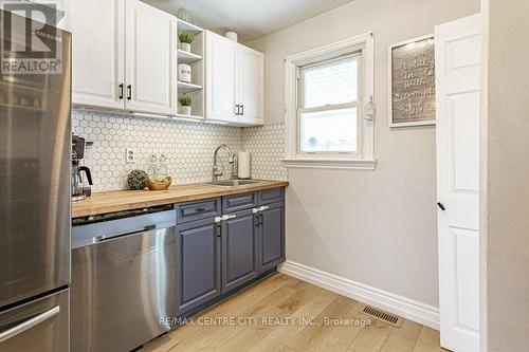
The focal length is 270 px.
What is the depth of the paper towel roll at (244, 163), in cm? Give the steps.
Edge pixels: (244, 151), (243, 178)
Physical size ≈ 30.8 cm
Apparent size = √((244 − 243)² + (178 − 151)²) = 27 px
Distance = focal length × physical size / apparent size = 270 × 30.8 / 27 = 308.0 cm
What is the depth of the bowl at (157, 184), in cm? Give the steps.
Edge pixels: (146, 184), (171, 182)
Physical size ≈ 20.6 cm
Apparent size = √((171 − 146)² + (184 − 182)²) = 25 px
Distance = focal length × physical size / apparent size = 270 × 20.6 / 25 = 222.5 cm
